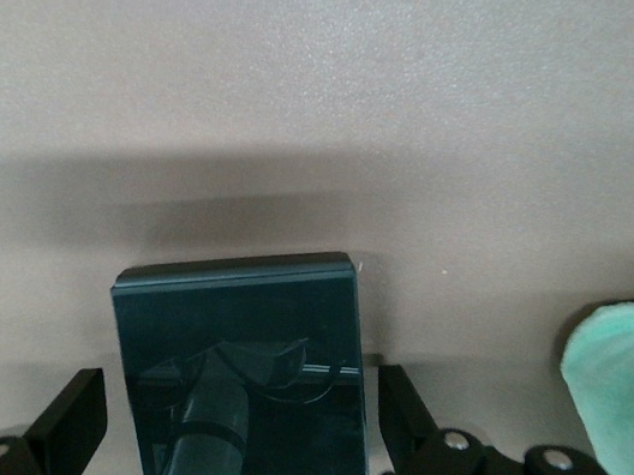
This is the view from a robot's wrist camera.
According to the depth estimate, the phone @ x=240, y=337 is 0.132 metres from the camera.
